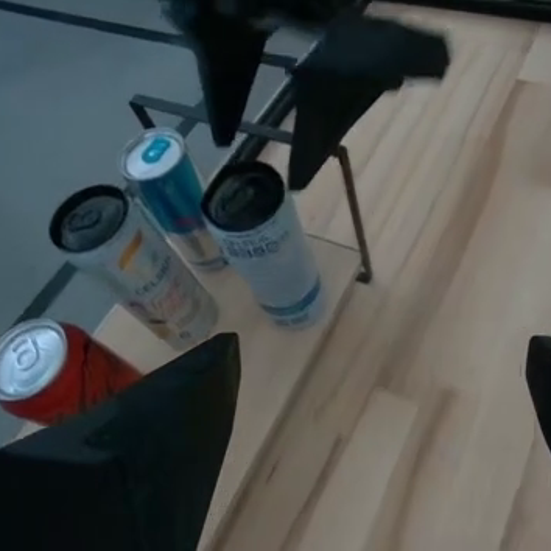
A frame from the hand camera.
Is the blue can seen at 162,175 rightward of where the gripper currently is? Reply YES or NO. NO
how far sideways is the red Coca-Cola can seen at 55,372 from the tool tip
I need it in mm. left by 193 millimetres
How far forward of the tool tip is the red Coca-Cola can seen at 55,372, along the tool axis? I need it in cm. 17.2 centimetres
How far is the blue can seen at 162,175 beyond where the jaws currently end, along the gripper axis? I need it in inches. 10.8 inches
